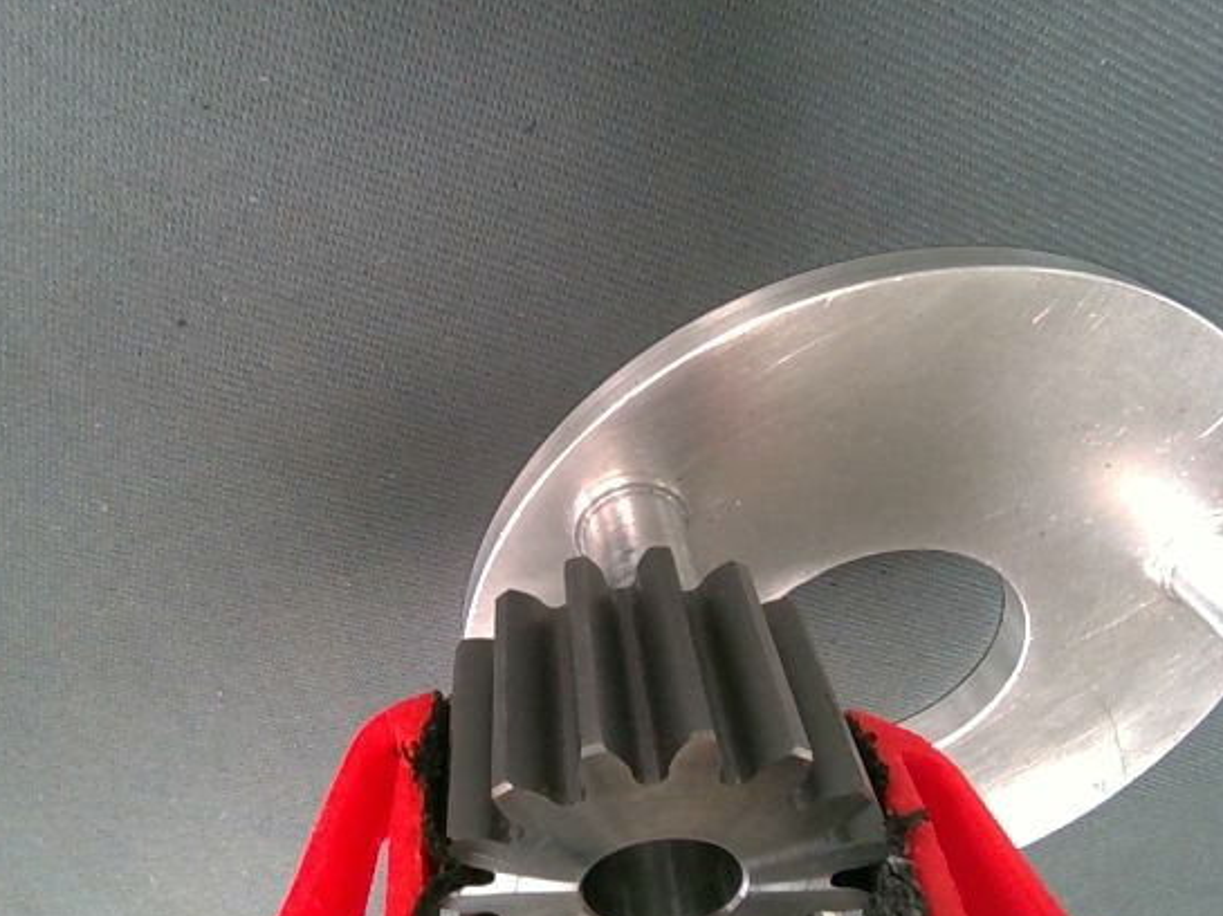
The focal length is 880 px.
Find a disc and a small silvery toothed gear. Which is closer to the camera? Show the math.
Disc: at (1017, 411), depth ≈ 11.7 cm
Small silvery toothed gear: at (667, 811), depth ≈ 7.5 cm
Depths: 7.5 < 11.7
Closer to the camera: small silvery toothed gear
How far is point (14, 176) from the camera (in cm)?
9.7
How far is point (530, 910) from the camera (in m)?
0.082
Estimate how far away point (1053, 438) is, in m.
0.120
